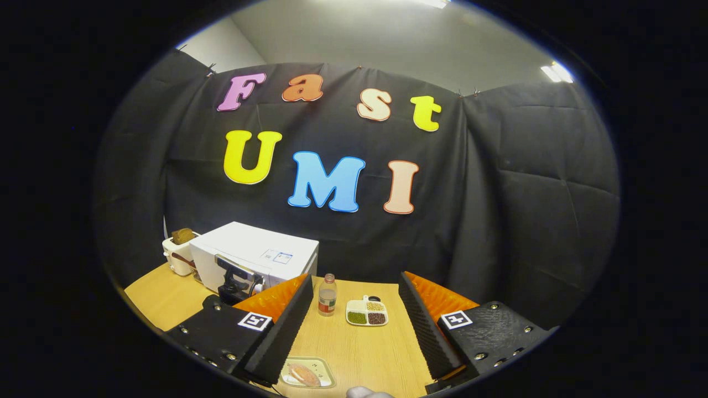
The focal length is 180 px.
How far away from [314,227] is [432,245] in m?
0.648

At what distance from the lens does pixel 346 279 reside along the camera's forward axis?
89.2 cm

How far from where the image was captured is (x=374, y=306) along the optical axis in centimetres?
56.0

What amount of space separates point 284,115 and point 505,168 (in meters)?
1.154

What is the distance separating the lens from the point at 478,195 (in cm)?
75.2

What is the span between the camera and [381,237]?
2.899 ft

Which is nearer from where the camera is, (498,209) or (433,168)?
(498,209)

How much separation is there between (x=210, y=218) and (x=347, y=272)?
824 mm

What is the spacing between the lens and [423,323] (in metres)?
0.077

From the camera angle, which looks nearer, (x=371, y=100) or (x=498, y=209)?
(x=498, y=209)

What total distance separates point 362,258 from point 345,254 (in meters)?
0.090

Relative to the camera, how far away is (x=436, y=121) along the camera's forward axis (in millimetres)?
853

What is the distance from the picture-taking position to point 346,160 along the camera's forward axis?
2.745 ft

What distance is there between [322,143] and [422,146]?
51.9 centimetres

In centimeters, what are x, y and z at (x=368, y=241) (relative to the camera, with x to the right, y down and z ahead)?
(6.4, 22.4, 88.1)

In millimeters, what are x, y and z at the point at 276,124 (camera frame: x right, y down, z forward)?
(-411, -461, 771)

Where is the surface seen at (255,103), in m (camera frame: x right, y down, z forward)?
(-0.563, -0.634, 0.727)

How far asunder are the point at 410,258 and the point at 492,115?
105.1 cm

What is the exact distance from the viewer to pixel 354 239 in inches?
34.52

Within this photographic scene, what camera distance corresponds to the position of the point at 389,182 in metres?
0.864

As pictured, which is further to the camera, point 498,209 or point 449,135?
point 449,135
